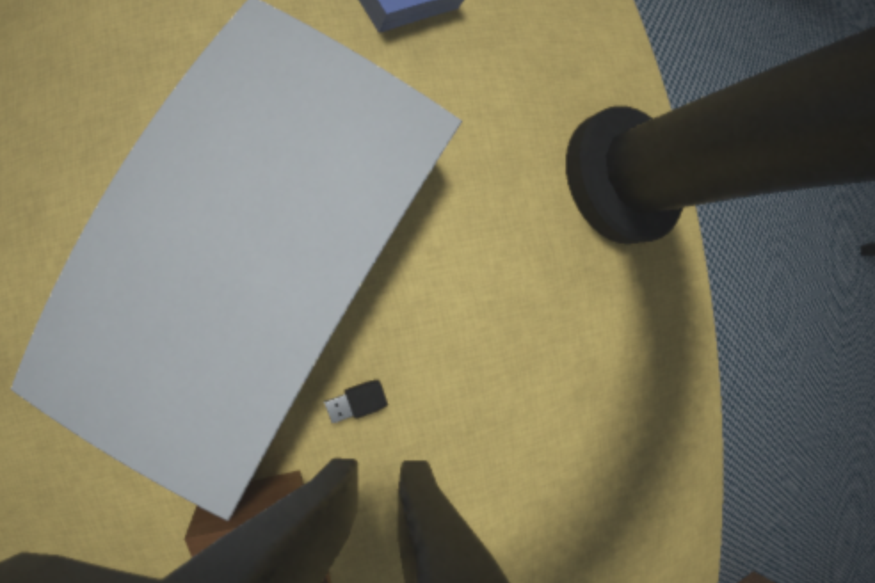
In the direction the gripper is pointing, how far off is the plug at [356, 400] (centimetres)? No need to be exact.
That'd be 10 centimetres.

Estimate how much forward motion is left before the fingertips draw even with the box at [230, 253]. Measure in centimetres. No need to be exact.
About 4 centimetres along the axis.

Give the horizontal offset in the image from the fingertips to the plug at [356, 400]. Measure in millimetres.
19 millimetres left or so.

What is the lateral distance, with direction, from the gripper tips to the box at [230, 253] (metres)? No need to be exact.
I'd say 0.06 metres left.

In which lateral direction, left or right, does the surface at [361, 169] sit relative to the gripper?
Hmm, left.

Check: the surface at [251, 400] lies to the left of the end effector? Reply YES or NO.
YES

